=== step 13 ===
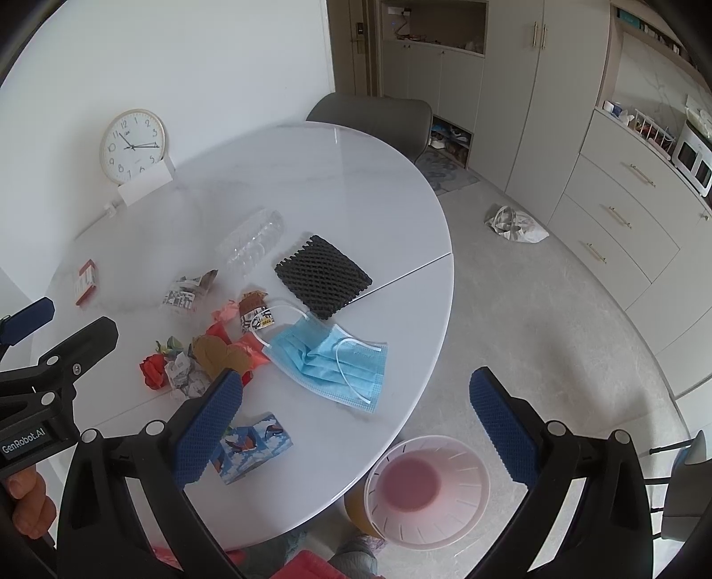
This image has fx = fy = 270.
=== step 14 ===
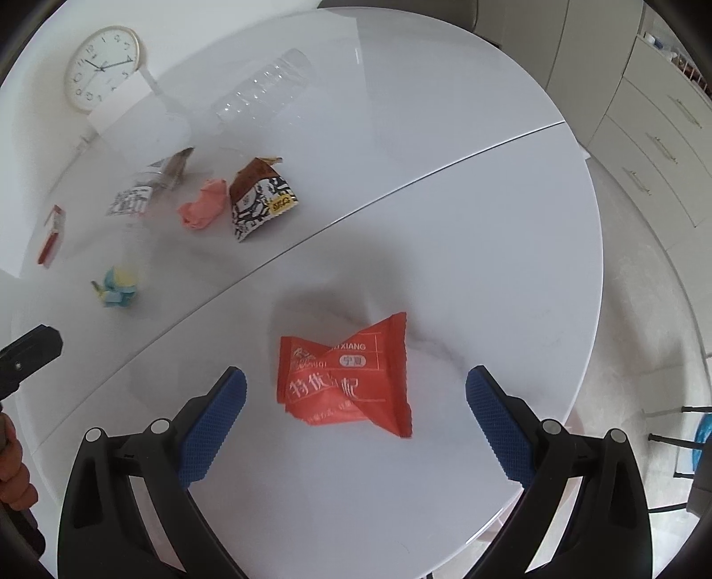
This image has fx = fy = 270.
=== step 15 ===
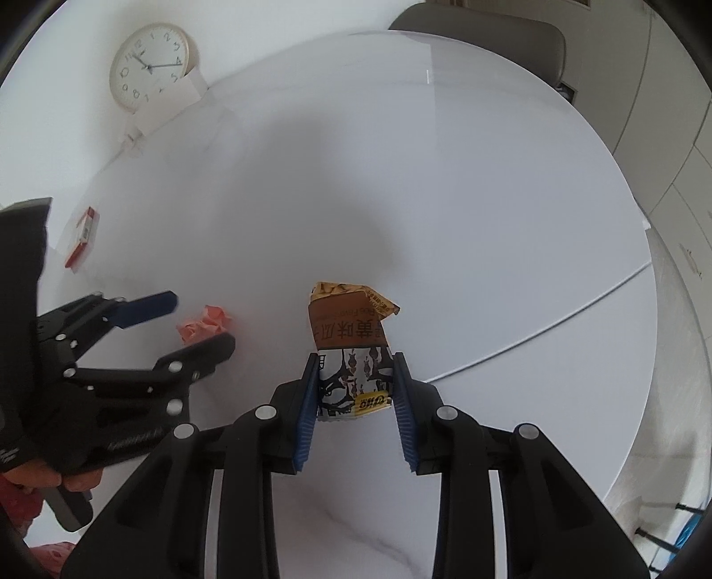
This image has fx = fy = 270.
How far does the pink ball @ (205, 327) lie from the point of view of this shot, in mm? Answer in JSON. {"estimate_mm": 171}
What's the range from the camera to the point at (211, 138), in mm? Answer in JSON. {"estimate_mm": 328}
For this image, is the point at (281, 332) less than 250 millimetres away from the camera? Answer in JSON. {"estimate": true}
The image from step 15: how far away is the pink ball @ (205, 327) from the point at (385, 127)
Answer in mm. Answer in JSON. {"estimate_mm": 252}
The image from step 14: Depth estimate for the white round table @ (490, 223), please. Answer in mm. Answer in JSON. {"estimate_mm": 164}
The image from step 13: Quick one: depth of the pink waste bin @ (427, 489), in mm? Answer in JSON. {"estimate_mm": 564}
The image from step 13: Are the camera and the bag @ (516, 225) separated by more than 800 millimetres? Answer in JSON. {"estimate": true}
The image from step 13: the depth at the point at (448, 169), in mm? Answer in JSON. {"estimate_mm": 1914}
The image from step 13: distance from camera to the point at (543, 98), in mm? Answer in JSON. {"estimate_mm": 995}
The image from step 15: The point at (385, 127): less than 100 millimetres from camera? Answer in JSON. {"estimate": false}
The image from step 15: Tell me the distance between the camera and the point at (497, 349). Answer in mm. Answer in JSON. {"estimate_mm": 148}
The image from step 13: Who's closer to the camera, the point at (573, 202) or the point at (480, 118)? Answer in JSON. {"estimate": "point at (573, 202)"}
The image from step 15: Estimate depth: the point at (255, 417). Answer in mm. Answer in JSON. {"estimate_mm": 73}
